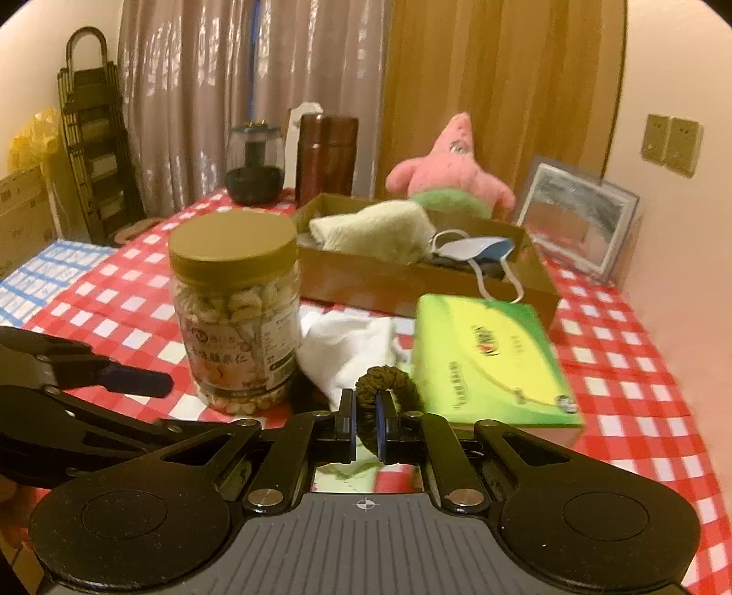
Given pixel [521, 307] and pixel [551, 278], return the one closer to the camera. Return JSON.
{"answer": "pixel [521, 307]"}
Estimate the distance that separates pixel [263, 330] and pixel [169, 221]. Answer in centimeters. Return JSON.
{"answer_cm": 49.6}
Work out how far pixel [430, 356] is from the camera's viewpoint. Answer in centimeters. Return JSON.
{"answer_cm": 21.0}
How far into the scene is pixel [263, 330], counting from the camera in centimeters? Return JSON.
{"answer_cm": 22.1}
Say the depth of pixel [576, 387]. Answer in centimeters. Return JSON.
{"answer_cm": 29.7}
